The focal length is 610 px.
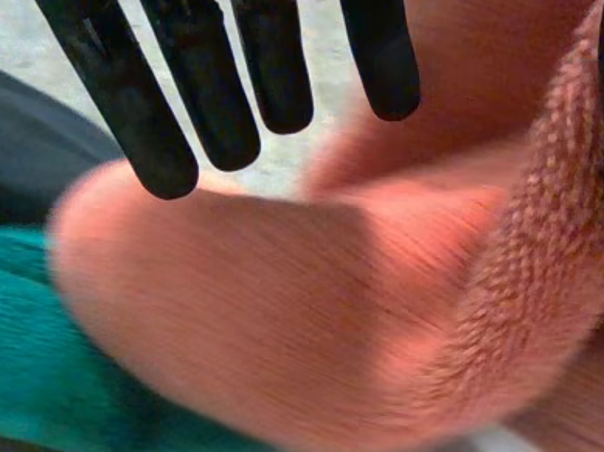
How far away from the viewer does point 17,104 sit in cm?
25.2

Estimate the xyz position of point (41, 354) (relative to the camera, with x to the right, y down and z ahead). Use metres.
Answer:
(-0.073, 0.037, 0.179)

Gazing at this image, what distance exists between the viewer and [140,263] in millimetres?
158

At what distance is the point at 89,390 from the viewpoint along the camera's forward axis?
181 millimetres

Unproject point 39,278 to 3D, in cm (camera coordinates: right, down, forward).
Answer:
(-9.8, 2.0, 23.8)

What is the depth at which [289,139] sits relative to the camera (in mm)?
618

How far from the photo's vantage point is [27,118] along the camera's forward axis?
250 millimetres

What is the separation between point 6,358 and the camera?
0.17 metres

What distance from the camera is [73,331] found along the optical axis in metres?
0.19

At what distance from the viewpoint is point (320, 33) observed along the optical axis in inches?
23.83

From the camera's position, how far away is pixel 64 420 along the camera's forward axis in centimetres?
17.2

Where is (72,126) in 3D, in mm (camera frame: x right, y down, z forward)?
(-96, -42, 269)
